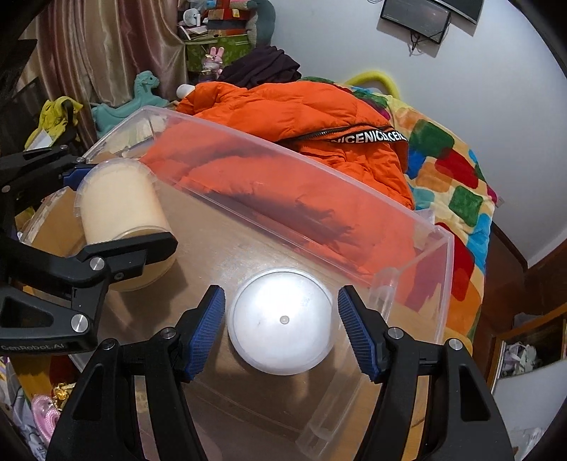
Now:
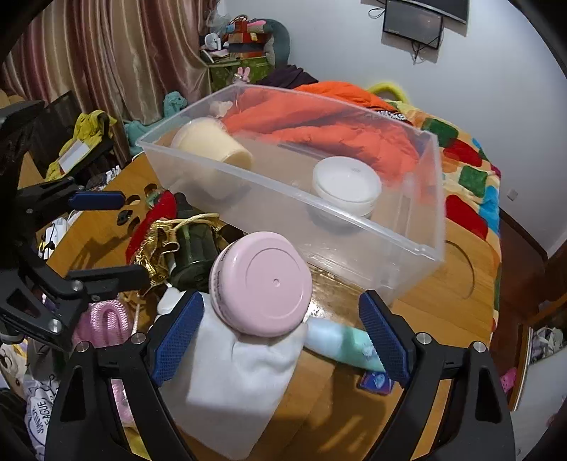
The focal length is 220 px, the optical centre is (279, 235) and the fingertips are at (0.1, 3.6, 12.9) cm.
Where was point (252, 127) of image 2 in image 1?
[184, 158]
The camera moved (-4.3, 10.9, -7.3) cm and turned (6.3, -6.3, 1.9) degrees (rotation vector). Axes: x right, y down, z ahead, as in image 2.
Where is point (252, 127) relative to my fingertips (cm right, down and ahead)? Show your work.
Match in image 1: (184, 158)
Lens distortion: too large to triangulate
Depth by eye ~ 27.7 cm
Right of the camera ~ -3.6 cm
Down from the camera ~ -15.0 cm
Offset = (right, down, depth) - fingertips = (-3.6, -15.0, 27.7) - (0.1, 3.6, 12.9) = (-3.7, -18.6, 14.8) cm
Between the fingers? no
